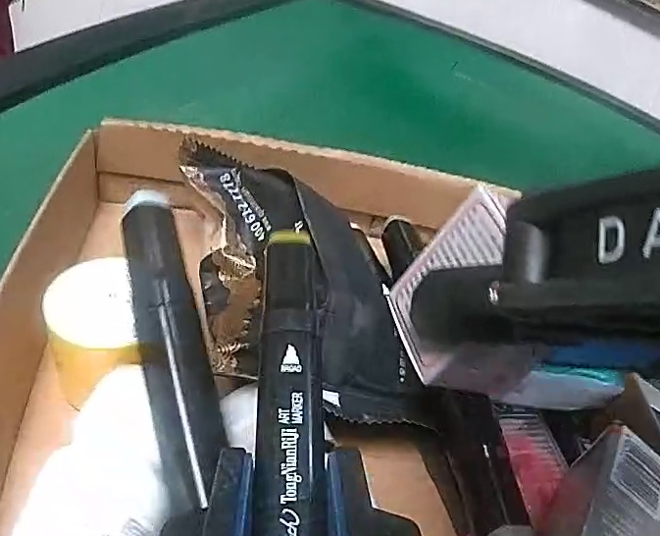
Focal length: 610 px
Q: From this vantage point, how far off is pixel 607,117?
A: around 51.7 centimeters
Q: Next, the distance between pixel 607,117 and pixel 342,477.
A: around 52.4 centimeters
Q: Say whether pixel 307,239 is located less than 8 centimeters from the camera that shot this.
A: no
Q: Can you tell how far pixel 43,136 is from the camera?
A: around 25.3 centimeters
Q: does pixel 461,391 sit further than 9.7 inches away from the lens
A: no
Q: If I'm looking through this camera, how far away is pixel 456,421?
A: around 13.6 centimeters
